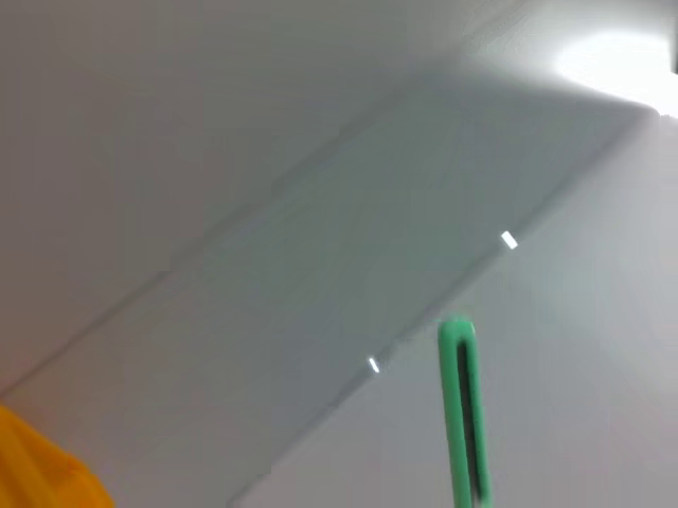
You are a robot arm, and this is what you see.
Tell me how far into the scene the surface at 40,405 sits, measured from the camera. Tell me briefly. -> In camera coordinates, the surface at 40,405 has a depth of 490 mm.
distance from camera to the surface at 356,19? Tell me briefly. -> The distance from the camera to the surface at 356,19 is 495 mm.
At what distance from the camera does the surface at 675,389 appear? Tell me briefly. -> In camera coordinates, the surface at 675,389 has a depth of 808 mm.
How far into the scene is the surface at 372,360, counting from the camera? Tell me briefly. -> The surface at 372,360 has a depth from the camera of 850 mm.
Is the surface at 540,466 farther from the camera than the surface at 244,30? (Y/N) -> Y
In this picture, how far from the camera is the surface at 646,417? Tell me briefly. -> The camera sees the surface at 646,417 at a depth of 792 mm.
